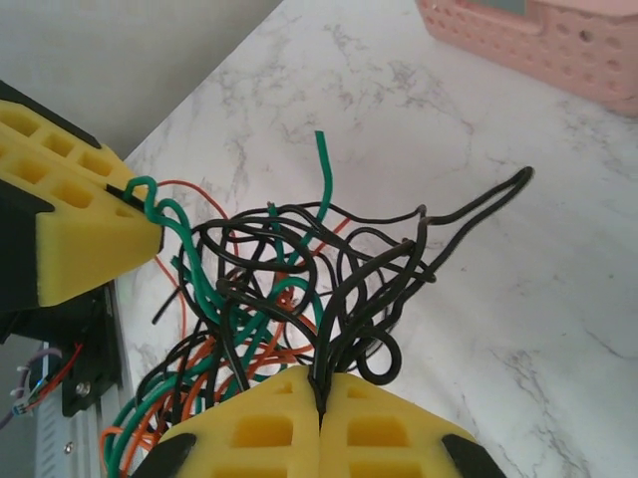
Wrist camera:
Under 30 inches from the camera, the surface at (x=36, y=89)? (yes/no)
yes
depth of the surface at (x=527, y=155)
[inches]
The surface at (x=527, y=155) sits about 9.9 inches away.
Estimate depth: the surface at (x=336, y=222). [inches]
Somewhere near 12.2 inches.
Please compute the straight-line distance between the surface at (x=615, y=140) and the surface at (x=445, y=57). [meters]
That's roughly 0.158 meters.
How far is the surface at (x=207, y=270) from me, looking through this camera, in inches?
Somewhere near 14.4 inches.
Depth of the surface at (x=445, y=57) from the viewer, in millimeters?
The depth is 331 millimeters.
